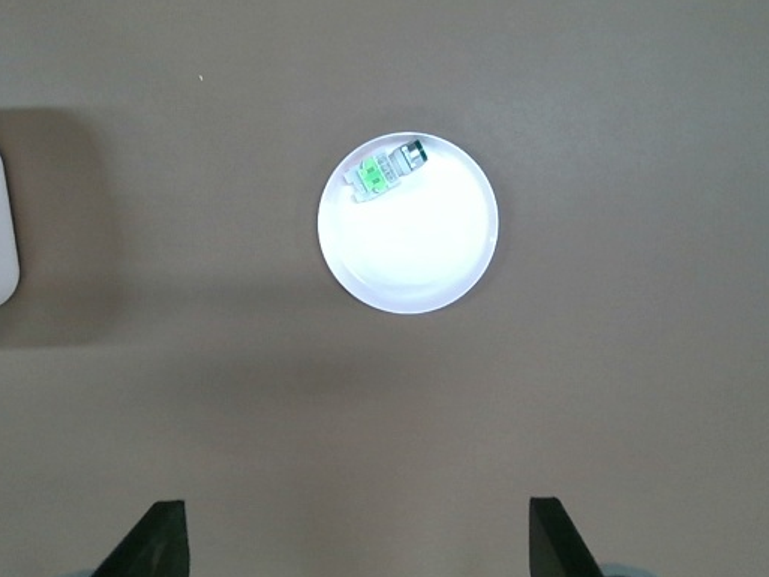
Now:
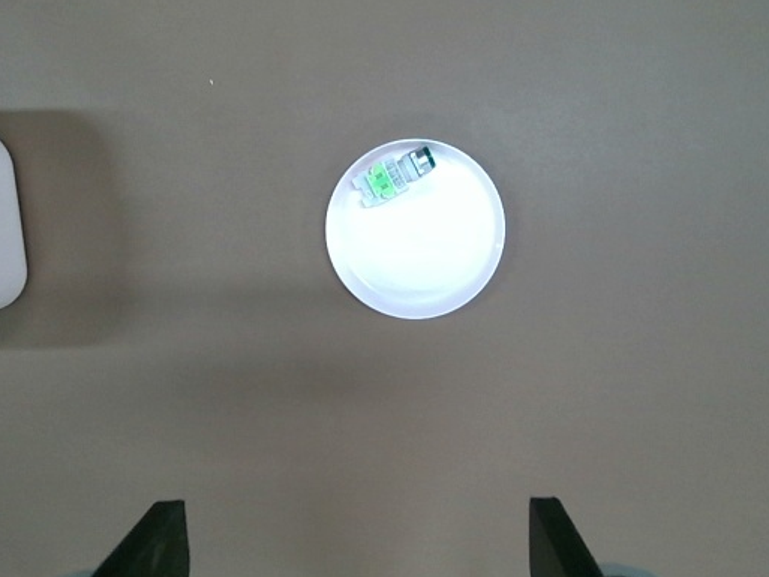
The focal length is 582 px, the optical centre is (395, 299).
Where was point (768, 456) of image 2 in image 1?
[765, 447]
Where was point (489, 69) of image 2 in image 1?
[480, 61]
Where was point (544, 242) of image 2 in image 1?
[538, 234]
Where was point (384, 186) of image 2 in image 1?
[376, 180]
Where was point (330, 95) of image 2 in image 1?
[320, 89]
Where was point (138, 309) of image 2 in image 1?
[131, 307]
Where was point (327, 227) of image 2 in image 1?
[319, 222]
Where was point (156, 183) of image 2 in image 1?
[147, 180]
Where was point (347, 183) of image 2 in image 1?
[338, 178]
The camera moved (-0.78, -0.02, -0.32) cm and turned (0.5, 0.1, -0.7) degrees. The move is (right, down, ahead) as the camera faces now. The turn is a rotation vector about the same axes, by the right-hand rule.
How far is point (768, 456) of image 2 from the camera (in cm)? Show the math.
Same point in image 1: (765, 447)
Lens distortion: small
Without the rotation = (765, 447) rotated by (-0.5, -0.1, 0.7) degrees = (763, 457)
Parallax in x = 763 - 768 = -5 px, too small to triangulate
Depth by eye ≈ 64.0 cm
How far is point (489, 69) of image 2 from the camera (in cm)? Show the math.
Same point in image 1: (480, 61)
Lens distortion: small
Without the rotation = (480, 61) rotated by (-0.5, -0.1, 0.7) degrees = (482, 68)
Parallax in x = 482 - 489 = -7 px, too small to triangulate
Depth by eye ≈ 58.5 cm
